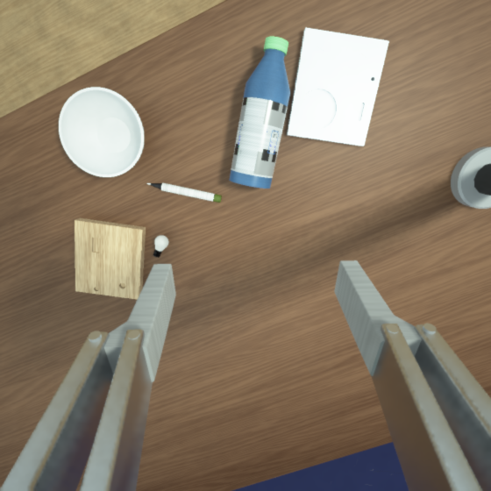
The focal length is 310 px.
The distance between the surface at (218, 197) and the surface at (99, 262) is 22.2 cm.
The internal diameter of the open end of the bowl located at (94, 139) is 10.8 cm.
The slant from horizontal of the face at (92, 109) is 47°.
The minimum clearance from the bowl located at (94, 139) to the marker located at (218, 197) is 3.6 cm.
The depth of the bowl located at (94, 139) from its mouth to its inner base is 4.1 cm.
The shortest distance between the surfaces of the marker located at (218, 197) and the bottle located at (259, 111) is 3.2 cm.
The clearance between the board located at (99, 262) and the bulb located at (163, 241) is 1.8 cm.
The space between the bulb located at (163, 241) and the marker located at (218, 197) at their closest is 7.0 cm.
